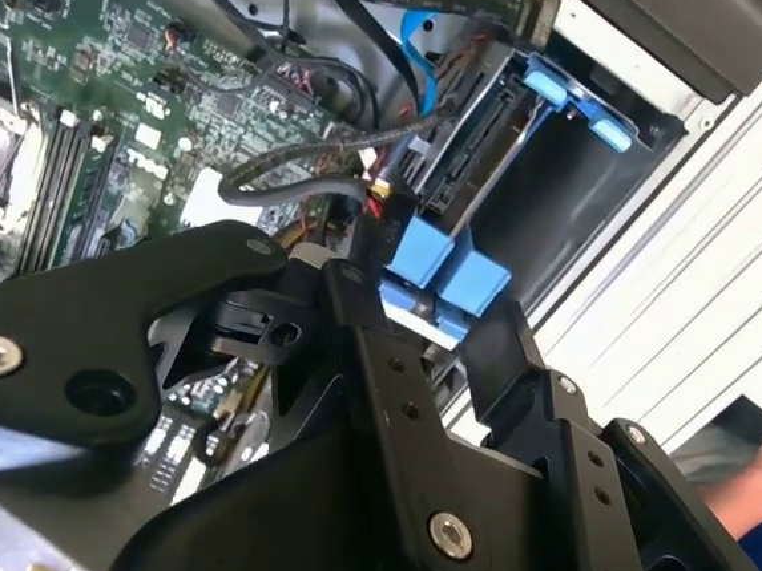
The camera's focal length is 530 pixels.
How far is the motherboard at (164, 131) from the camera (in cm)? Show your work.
Actual span: about 18.4 cm
Edge pixels: (41, 131), (331, 131)
Apparent span = 331 - 41 = 290 px
Distance from the camera = focal length * actual span / apparent span = 530 * 18.4 / 290 = 33.6 cm
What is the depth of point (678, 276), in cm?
39.4
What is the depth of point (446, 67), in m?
0.236
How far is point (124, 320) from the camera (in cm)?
7.6
